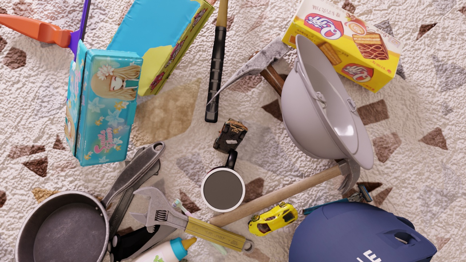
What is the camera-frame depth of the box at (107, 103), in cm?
64.5
